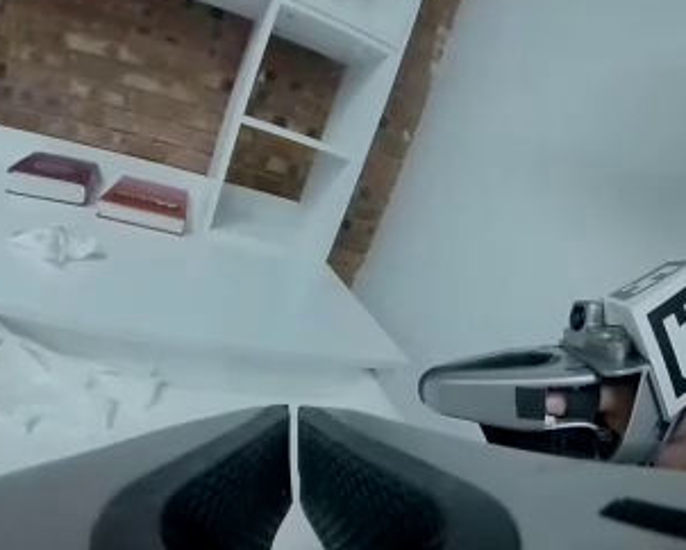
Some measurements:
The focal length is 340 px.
- Could you estimate how far the spot at x=385, y=469 is from the camera in mm? Use a full sentence.
- In camera coordinates, the spot at x=385, y=469 has a depth of 74 mm.
- Next, the distance between the spot at x=85, y=96 and the spot at x=171, y=39. Answer in mm. Use a full sentence.
- In the real scene, the spot at x=85, y=96 and the spot at x=171, y=39 are separated by 275 mm, point to point.
- How far back from the lens is the spot at x=232, y=464 in mm? Use a full sentence.
- The distance from the camera to the spot at x=232, y=464 is 76 mm.
- Along the viewing direction, how far away is the spot at x=157, y=301 in mm? Use a full sentence.
- The range from the camera to the spot at x=157, y=301 is 404 mm.
- checking depth order, the spot at x=191, y=280 or the spot at x=596, y=157 nearer the camera? Use a full sentence.
- Depth-wise, of the spot at x=191, y=280 and the spot at x=596, y=157, the nearer is the spot at x=191, y=280.
